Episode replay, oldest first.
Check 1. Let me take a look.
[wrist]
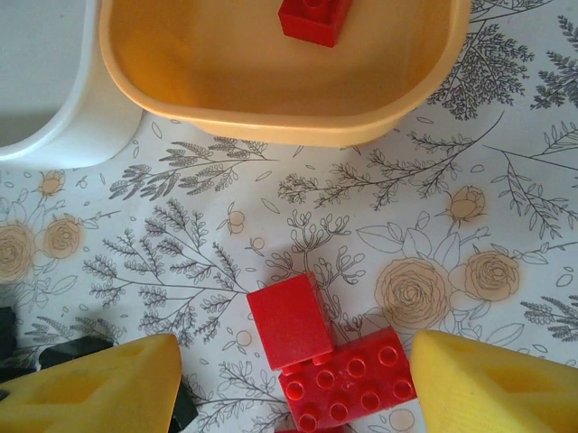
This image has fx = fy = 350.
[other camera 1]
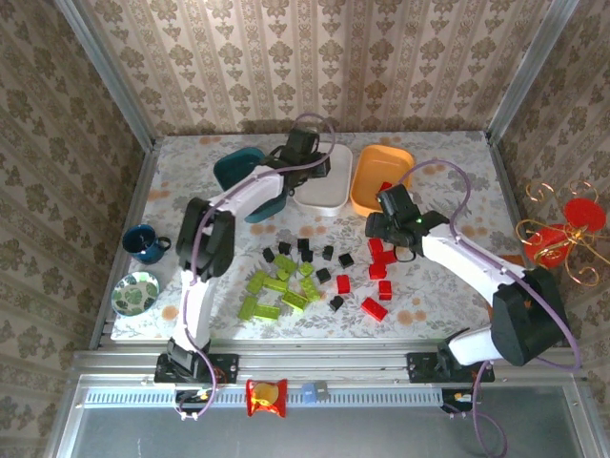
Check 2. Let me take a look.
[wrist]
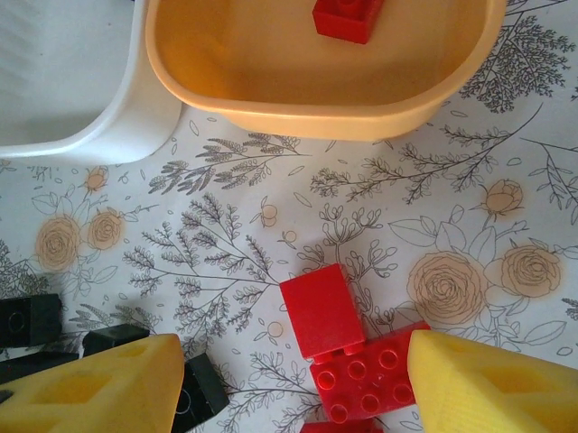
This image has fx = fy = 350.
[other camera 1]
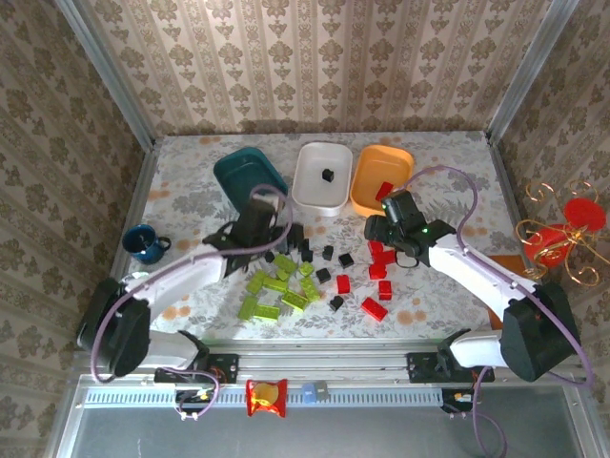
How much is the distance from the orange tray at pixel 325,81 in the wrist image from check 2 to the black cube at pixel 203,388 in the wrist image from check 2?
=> About 18.9 centimetres
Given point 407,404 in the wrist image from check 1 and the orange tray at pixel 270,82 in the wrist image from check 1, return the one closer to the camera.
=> Point 407,404 in the wrist image from check 1
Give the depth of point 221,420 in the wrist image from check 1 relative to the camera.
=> About 19.8 centimetres
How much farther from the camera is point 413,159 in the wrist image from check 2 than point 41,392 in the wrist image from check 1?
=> 13.5 centimetres
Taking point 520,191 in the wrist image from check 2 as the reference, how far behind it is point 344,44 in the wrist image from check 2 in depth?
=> About 3.2 centimetres
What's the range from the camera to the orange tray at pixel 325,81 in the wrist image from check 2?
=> About 21.4 centimetres
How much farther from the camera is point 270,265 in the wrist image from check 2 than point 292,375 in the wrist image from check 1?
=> 3.8 centimetres
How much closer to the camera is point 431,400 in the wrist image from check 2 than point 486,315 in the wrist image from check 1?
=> 10.0 centimetres
